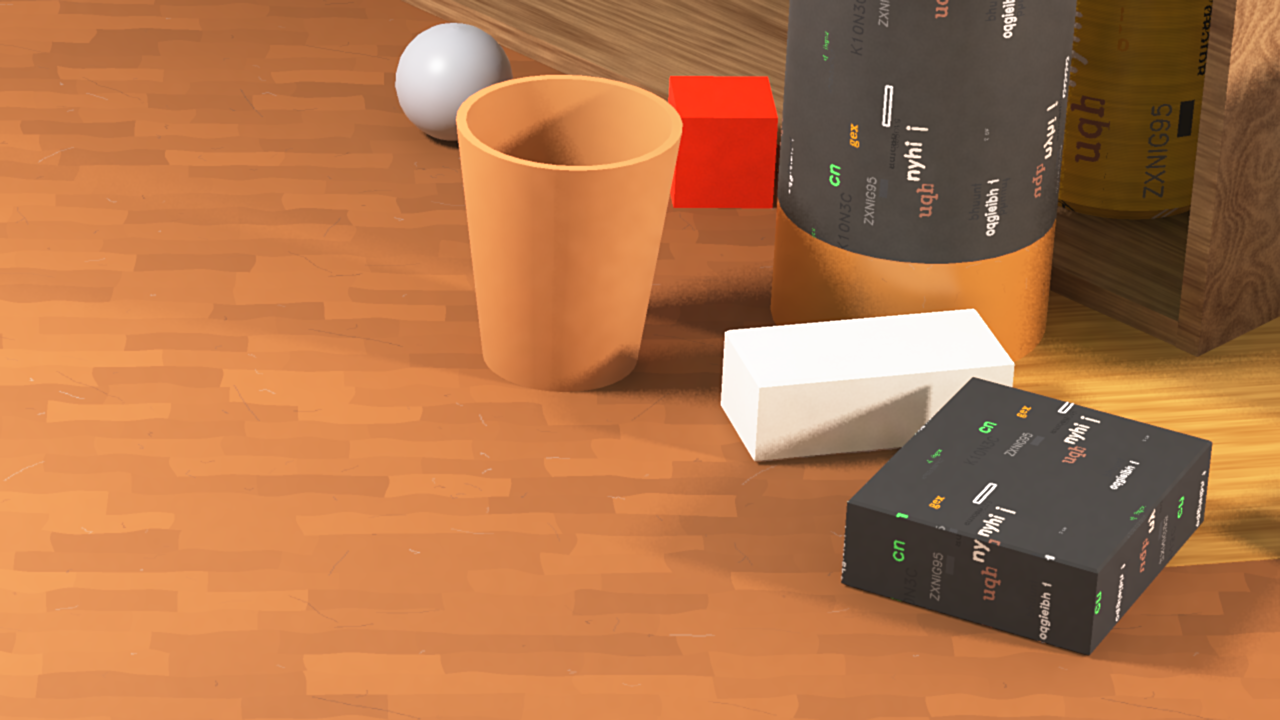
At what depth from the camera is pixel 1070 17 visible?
144.4 centimetres

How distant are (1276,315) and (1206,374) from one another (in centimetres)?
4.9

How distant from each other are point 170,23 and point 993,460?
0.444 metres

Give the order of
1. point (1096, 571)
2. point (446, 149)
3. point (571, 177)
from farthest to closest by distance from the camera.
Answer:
1. point (446, 149)
2. point (571, 177)
3. point (1096, 571)

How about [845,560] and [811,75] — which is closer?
[845,560]

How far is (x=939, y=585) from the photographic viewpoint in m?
1.340

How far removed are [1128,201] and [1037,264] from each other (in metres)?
0.084

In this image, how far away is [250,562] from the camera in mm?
1354

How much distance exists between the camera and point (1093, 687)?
51.70 inches

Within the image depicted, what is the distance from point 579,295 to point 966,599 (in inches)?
6.70

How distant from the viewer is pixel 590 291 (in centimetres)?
143.4

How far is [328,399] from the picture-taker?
1.443 m

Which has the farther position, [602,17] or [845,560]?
[602,17]

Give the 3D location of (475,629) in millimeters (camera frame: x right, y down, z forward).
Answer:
(-46, 76, 1326)

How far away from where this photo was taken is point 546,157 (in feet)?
4.833

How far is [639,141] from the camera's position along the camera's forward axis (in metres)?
1.462

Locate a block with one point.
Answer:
(852,380)

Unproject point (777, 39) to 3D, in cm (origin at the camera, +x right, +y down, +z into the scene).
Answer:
(4.9, -11.3, 167.6)
